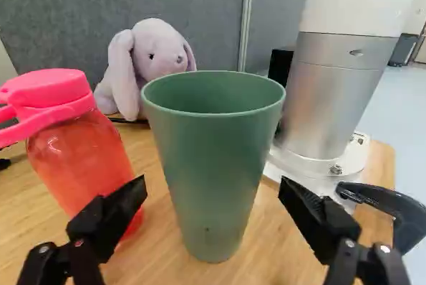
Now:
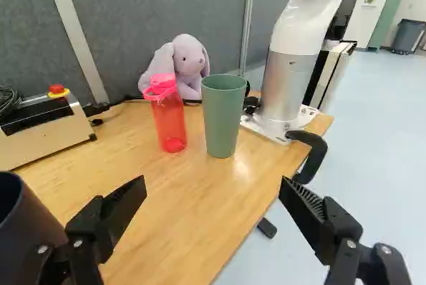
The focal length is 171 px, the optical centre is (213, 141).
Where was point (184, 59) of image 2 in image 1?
[151, 56]
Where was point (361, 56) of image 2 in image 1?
hidden
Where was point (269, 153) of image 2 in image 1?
hidden
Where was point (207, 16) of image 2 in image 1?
[195, 11]
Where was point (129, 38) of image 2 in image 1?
[75, 31]
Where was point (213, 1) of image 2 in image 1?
out of view
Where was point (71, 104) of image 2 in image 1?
out of view
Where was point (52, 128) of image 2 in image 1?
out of view
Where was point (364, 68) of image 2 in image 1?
hidden
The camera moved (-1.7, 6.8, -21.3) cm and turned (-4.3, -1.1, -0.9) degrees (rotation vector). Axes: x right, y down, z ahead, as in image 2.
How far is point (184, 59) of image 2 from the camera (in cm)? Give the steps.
Match in image 1: (151, 56)
Lens distortion: small
Without the rotation = (151, 56) rotated by (4.3, 1.1, 0.9) degrees = (154, 39)
Parallax in x = 154 - 184 = -30 px
Pixels from centre = 154 - 213 = -59 px
Depth = (focal length · move right - pixels from centre · move ahead) / parallax = (171 · (-1.7) - (-59) · (-21.3)) / (-30) = (-290.7 - 1256.7) / (-30) = -1547.4 / (-30) = 51.6 cm
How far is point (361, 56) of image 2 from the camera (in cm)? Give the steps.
Match in image 1: hidden, so can't triangulate
Estimated depth ≈ 440.9 cm
